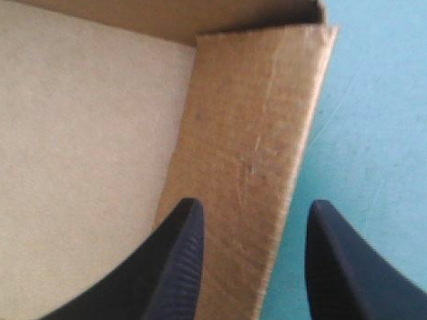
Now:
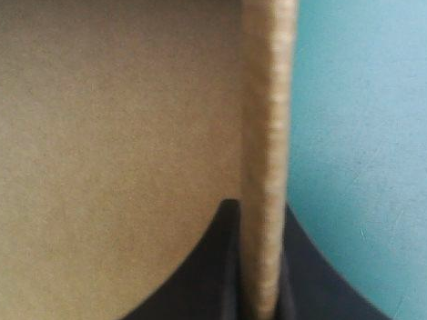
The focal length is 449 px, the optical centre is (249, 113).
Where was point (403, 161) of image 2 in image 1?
[384, 107]
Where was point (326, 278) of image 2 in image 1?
on the gripper
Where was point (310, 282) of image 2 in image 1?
on the gripper
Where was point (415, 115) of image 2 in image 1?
[402, 35]
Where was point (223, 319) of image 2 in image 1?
on the gripper
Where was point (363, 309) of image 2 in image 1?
on the gripper
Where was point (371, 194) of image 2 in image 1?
[337, 158]
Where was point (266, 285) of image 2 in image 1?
moved
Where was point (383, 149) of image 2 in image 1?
[355, 90]
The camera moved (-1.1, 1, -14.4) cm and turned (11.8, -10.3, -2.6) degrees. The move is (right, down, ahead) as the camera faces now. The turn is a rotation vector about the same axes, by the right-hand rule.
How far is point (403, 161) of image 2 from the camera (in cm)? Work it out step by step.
Same point in image 1: (384, 107)
Lens distortion: small
With the camera's turn undone = (384, 107) rotated by (-11.8, 10.3, 2.6) degrees = (480, 213)
Parallax in x = 480 - 403 = 77 px
Pixels from centre = 480 - 249 = 231 px
Depth = (focal length * move right - pixels from centre * move ahead) / parallax = (449 * (-1.1) - 231 * (-14.4)) / 77 = (-493.9 - (-3326.4)) / 77 = 2832.5 / 77 = 36.8 cm
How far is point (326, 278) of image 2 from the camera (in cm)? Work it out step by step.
Same point in image 1: it moves with the camera, so can't triangulate
Estimated depth ~ 8.2 cm
